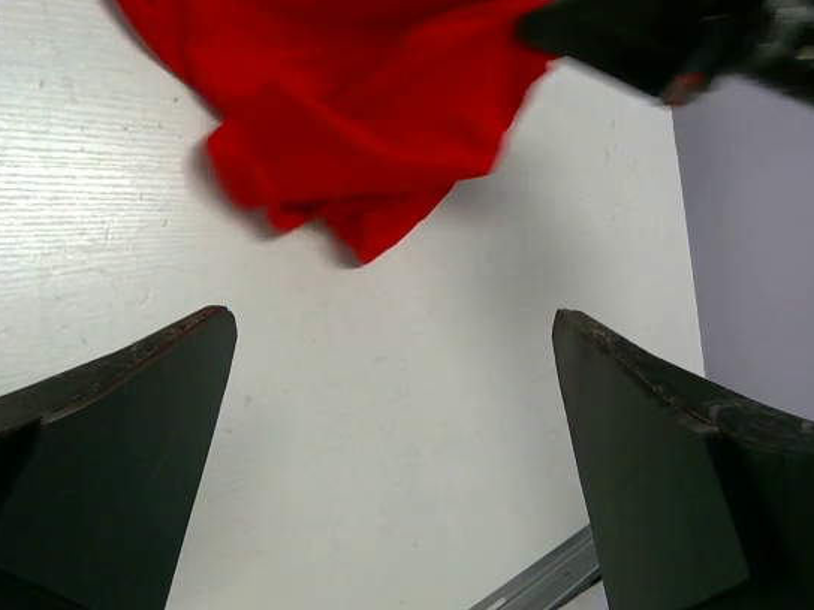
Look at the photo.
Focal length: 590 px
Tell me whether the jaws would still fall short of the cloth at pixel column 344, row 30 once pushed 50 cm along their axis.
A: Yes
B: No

B

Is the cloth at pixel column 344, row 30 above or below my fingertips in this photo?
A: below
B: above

B

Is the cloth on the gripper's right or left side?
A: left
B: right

A

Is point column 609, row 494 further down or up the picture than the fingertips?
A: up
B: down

B

